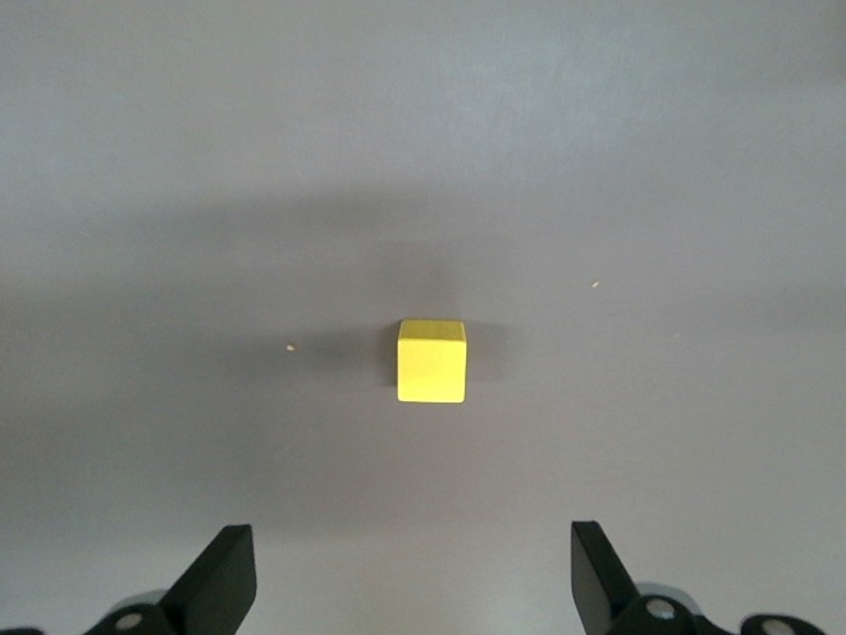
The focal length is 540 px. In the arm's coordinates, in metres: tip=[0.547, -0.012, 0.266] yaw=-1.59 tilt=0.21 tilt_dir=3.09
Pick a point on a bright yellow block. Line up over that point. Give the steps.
Bright yellow block: at (432, 344)
Going straight down, the gripper lands at: (433, 302)
Gap right in the picture ≈ 0.000 m
Gap up in the picture ≈ -0.019 m
Picture right, in the arm's axes = (cos(yaw), sin(yaw)) = (cos(-1.59), sin(-1.59)) = (-0.019, -1.000)
Picture up, in the arm's axes = (-sin(yaw), cos(yaw)) = (1.000, -0.019)
Move = gap right × picture right + gap up × picture up = 0.000 × (-0.019, -1.000) + (-0.019) × (1.000, -0.019) = (-0.019, 0.000) m
Goal = tip + move = (0.547, -0.012) + (-0.019, 0.000) = (0.528, -0.012) m
Distance to move = √((-0.019)² + 0.000²) = 0.019 m
Lined up before moving (within 0.02 m)? 0.019 < 0.02, so yes
